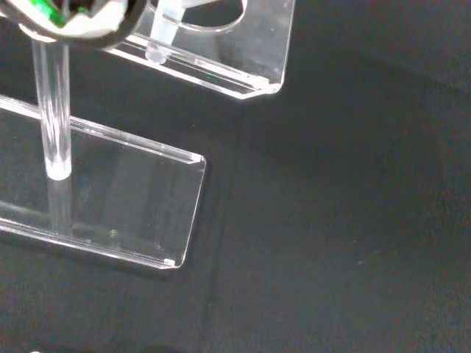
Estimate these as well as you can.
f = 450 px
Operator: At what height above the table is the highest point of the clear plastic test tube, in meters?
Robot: It reaches 0.135 m.
